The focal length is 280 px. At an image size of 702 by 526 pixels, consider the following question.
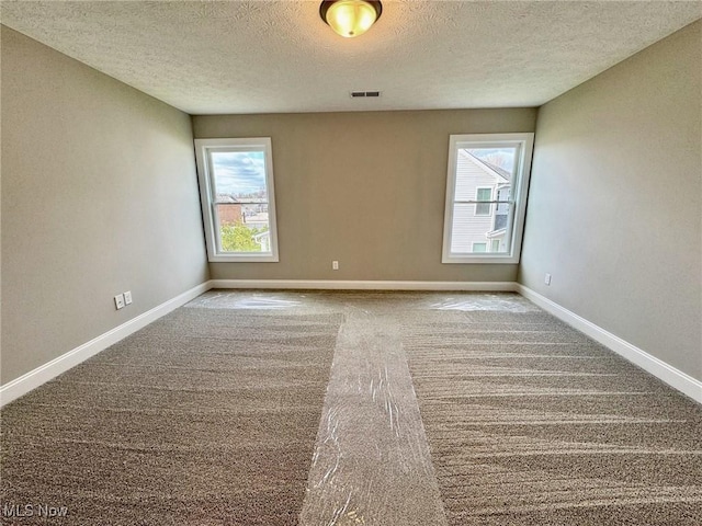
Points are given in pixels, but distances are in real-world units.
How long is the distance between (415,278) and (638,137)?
2498 mm

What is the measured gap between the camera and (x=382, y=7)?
161cm

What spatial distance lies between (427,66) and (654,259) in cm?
224

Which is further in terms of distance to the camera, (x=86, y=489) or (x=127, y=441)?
(x=127, y=441)

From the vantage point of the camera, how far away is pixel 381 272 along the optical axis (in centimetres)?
393

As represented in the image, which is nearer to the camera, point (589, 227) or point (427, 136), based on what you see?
point (589, 227)

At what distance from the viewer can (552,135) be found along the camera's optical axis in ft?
10.2

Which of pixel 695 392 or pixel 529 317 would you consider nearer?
pixel 695 392

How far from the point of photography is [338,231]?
3840 millimetres

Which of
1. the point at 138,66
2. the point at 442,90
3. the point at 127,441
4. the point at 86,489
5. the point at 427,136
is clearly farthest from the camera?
the point at 427,136

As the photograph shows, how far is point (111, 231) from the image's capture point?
251cm

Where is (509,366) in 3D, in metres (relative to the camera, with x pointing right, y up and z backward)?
(1.21, -0.79, -2.14)

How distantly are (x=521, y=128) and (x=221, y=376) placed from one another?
13.6ft

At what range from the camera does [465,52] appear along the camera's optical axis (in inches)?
82.1

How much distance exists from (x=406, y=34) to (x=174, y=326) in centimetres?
324

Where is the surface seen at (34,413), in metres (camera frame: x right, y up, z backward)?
(-1.89, -0.90, -1.68)

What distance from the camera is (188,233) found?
3.61 meters

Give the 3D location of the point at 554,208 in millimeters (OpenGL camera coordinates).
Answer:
(2243, 599, -3092)

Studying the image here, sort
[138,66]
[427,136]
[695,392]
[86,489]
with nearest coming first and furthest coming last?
[86,489]
[695,392]
[138,66]
[427,136]

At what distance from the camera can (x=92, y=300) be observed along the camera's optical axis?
7.68ft

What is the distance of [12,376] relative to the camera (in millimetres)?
1792

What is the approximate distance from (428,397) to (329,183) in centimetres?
281

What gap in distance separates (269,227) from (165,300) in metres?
1.52
